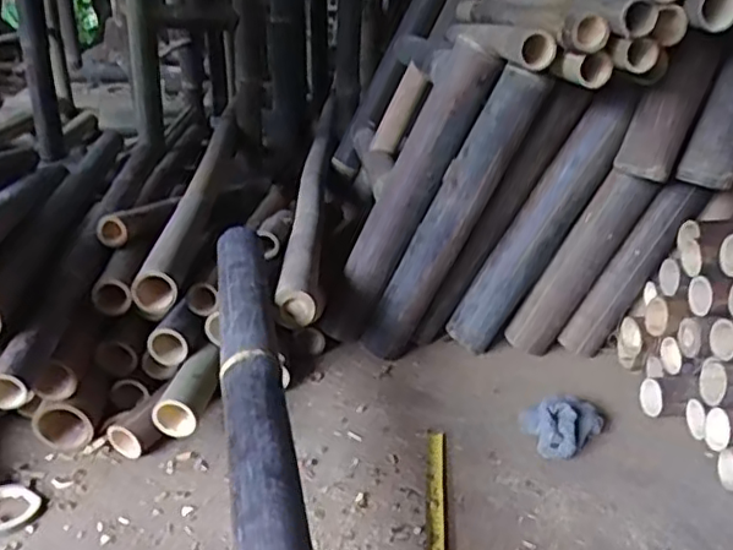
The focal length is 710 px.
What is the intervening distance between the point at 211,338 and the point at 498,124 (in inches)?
19.12

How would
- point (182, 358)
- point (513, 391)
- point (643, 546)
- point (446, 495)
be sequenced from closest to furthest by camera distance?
1. point (643, 546)
2. point (446, 495)
3. point (182, 358)
4. point (513, 391)

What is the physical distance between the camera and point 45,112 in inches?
70.08

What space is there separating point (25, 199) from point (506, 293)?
2.463 feet

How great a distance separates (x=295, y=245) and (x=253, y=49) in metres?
0.93

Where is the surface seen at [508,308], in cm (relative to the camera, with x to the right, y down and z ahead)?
(22.7, 5.3, 113.0)

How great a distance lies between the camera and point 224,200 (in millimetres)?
1713

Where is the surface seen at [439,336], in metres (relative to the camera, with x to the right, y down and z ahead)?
(0.123, 0.102, 1.182)

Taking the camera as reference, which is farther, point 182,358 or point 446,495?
point 182,358

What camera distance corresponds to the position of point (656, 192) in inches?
39.20

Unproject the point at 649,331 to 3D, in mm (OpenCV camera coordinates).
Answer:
(412, 82, 1022)

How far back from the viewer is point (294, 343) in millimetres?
1122

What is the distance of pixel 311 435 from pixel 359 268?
27.8 cm

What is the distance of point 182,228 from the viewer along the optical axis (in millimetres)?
1056

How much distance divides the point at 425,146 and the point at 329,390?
0.38 meters

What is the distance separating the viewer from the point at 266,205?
1.34 meters

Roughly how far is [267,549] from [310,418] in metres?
0.42

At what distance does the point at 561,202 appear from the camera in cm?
109.2

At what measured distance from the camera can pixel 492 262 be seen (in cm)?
111.6

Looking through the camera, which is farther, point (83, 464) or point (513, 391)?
point (513, 391)

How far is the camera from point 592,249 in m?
1.06

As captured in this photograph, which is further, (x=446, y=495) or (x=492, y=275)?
(x=492, y=275)

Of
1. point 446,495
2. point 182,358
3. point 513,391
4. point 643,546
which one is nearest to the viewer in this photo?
point 643,546
